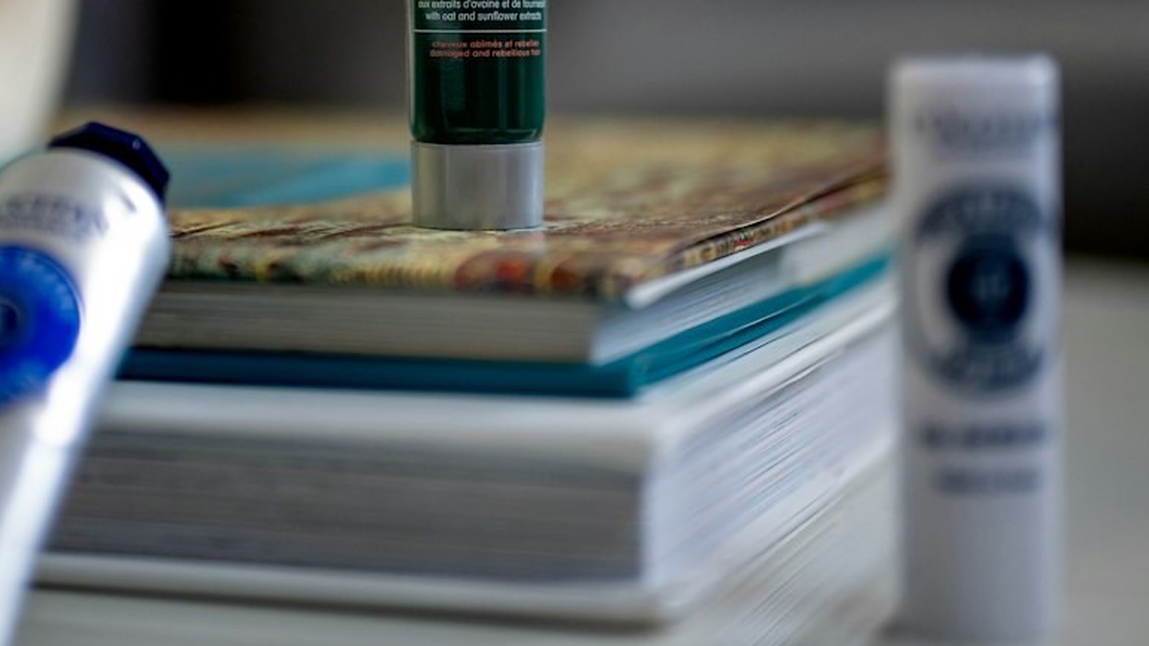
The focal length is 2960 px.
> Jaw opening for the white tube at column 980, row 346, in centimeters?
2.0 centimeters
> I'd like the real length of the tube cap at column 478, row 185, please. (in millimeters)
19 millimeters
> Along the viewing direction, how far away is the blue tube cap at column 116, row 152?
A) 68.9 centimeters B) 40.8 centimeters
B)
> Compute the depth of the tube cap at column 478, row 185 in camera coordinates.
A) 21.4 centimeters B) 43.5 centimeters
B)
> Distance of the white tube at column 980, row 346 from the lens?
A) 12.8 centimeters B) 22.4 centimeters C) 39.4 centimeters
C)
